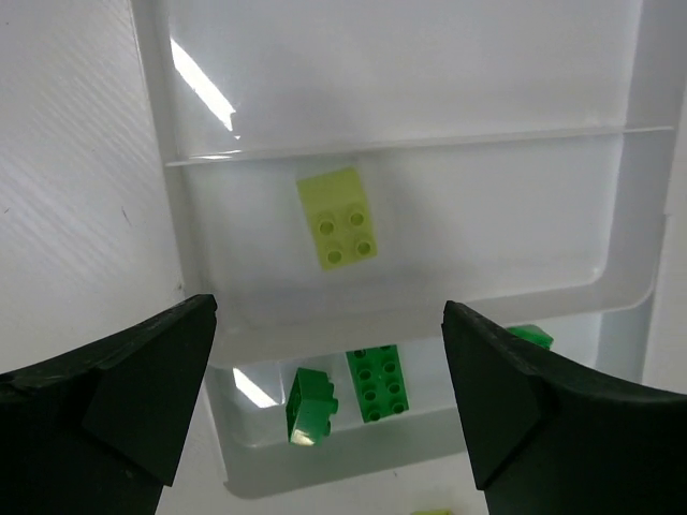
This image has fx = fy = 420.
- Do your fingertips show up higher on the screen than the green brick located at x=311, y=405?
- Yes.
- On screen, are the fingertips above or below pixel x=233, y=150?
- Below.
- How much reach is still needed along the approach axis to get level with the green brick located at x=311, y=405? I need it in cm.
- ~0.6 centimetres.
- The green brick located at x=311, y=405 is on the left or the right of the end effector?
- Left.
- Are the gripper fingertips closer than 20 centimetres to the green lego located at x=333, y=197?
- Yes.
